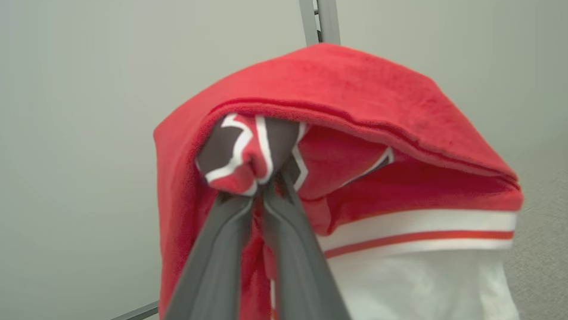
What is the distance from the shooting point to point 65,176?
1.794 ft

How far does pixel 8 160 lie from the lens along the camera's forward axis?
1.624 feet

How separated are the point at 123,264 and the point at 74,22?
54.6 cm

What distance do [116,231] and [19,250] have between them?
21.0cm

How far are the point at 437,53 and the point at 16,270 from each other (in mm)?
1115

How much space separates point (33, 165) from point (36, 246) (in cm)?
19.9

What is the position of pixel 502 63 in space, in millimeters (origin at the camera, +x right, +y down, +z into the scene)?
(580, -257, 818)

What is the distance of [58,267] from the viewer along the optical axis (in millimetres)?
616

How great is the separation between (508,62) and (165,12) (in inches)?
34.56

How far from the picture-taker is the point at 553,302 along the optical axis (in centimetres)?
32.2

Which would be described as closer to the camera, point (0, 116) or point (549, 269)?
point (549, 269)

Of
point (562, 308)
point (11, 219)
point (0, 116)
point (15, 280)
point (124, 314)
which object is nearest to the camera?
point (562, 308)

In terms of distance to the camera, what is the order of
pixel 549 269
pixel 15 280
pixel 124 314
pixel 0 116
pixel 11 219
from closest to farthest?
pixel 549 269, pixel 0 116, pixel 11 219, pixel 15 280, pixel 124 314

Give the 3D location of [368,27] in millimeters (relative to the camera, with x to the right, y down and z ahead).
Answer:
(183, -291, 650)

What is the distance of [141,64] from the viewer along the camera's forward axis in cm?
52.0

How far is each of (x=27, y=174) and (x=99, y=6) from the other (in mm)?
361

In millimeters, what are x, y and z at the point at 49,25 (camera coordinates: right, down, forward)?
(-407, -234, 440)

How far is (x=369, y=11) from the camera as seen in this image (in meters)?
0.638

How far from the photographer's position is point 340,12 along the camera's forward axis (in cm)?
61.9

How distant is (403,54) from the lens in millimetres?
705

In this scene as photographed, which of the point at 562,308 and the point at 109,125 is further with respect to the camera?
the point at 109,125

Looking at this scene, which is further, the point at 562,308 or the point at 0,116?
the point at 0,116

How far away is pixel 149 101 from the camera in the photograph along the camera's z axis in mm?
552
